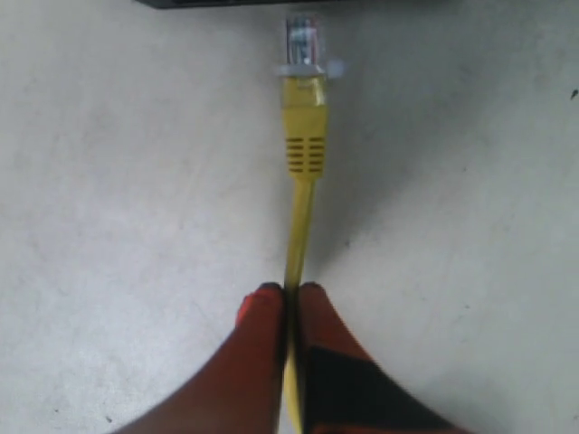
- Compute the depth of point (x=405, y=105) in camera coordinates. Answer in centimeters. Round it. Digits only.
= 13
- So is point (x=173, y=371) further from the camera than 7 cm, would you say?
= yes
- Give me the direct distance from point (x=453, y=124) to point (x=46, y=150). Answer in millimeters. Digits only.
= 115
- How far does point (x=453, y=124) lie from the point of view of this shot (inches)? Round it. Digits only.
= 5
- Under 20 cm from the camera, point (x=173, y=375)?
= yes
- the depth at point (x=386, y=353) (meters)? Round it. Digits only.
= 0.15
